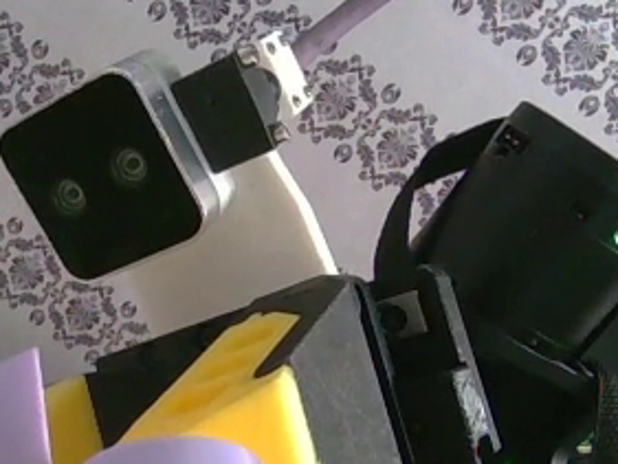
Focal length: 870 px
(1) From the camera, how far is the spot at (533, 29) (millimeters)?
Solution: Maybe 670 millimeters.
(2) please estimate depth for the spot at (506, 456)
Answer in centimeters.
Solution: 27.5 centimeters.
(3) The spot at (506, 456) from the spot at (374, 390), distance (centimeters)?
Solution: About 13.7 centimeters.
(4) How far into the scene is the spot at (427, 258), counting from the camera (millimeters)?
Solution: Roughly 254 millimeters.
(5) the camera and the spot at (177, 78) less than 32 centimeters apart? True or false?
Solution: True.
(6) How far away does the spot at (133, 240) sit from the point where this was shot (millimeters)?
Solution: Depth: 196 millimeters.
